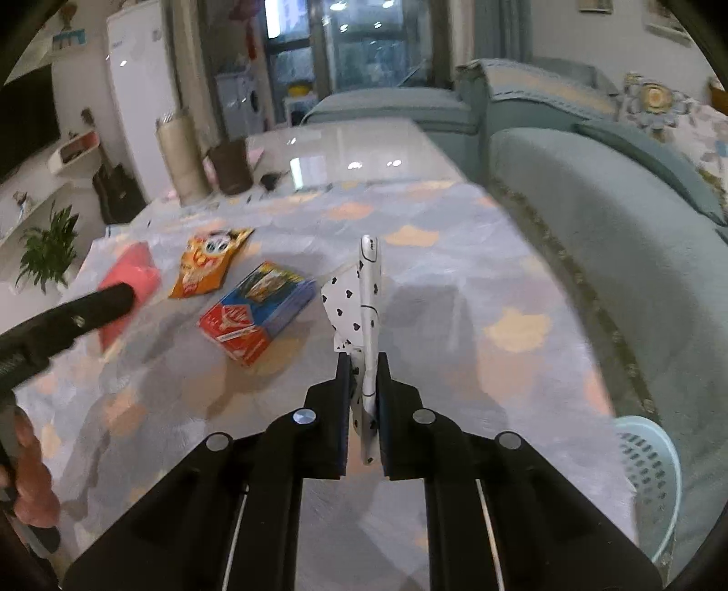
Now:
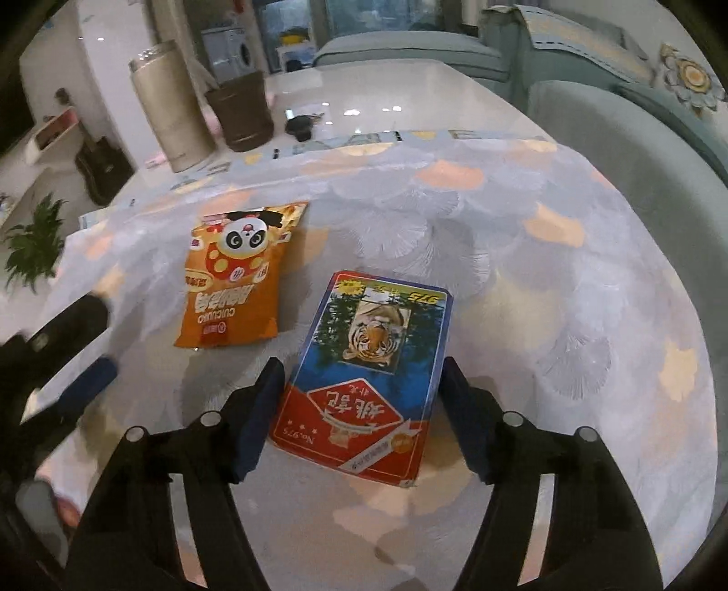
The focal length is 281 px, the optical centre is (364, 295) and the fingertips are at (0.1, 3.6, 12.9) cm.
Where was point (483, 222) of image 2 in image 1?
[354, 236]
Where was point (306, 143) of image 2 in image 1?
[269, 193]
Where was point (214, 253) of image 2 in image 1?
[198, 253]
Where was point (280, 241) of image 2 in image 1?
[232, 248]
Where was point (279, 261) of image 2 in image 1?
[229, 258]
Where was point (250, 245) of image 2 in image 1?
[219, 250]
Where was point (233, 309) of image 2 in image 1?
[201, 278]
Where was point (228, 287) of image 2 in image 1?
[202, 270]
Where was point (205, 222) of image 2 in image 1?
[197, 236]
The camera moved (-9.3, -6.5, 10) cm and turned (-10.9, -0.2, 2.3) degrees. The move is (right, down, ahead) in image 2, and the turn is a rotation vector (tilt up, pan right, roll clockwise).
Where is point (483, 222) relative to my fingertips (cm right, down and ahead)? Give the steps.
Same point in image 1: (354, 236)
Lens distortion: too large to triangulate
Depth: about 17.2 cm
Right of the camera: about 8.0 cm
Down from the camera: about -5.0 cm
From the fingertips = (right, down, depth) - fingertips = (8.0, -5.0, 17.2) - (0.1, 3.6, 12.9) = (7.9, -8.6, 4.3) cm
Would the fingertips close on that exact spot? no
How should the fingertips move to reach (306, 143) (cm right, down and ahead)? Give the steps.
Same point in image 1: (269, 193)
Lens distortion: too large to triangulate
Depth: about 26.8 cm
Right of the camera: about -6.3 cm
Down from the camera: about -16.5 cm
From the fingertips = (right, down, depth) - fingertips = (-6.3, -16.5, 26.8) - (0.1, 3.6, 12.9) = (-6.4, -20.1, 13.9) cm
Would the fingertips close on that exact spot? no
